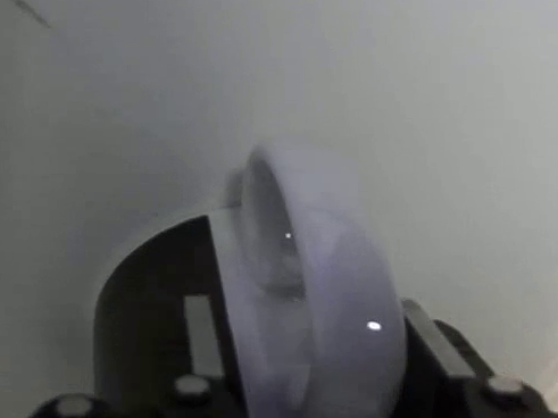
* **depth at the mug handle at column 347, row 301 (centimetres):** 14.3
* **dist the mug handle at column 347, row 301 to pixel column 340, row 349 (centimetres):** 0.9
* **pixel column 326, row 212 range from camera (centimetres):** 15.0
